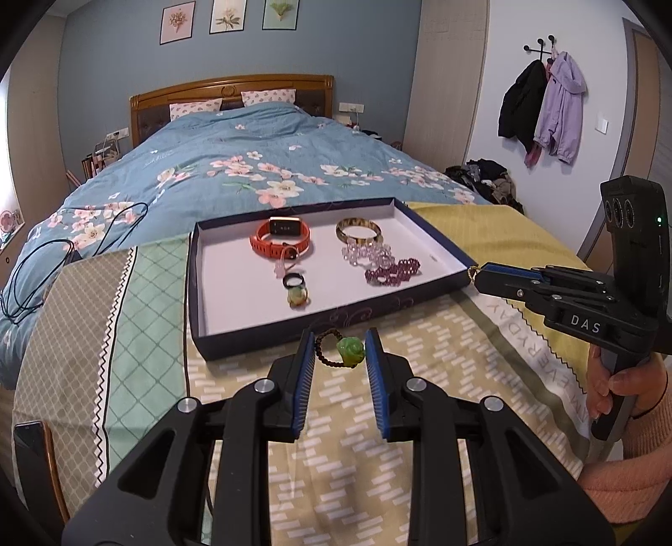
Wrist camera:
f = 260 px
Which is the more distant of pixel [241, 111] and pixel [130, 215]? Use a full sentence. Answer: Between pixel [130, 215] and pixel [241, 111], the one that lies farther from the camera is pixel [241, 111].
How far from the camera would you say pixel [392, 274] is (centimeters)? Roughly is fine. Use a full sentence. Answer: The image puts pixel [392, 274] at a depth of 29 cm.
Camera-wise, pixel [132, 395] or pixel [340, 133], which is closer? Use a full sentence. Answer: Between pixel [132, 395] and pixel [340, 133], the one closer to the camera is pixel [132, 395].
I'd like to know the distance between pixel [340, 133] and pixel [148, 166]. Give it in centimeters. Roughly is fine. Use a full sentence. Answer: Taking depth into account, pixel [340, 133] and pixel [148, 166] are 109 cm apart.
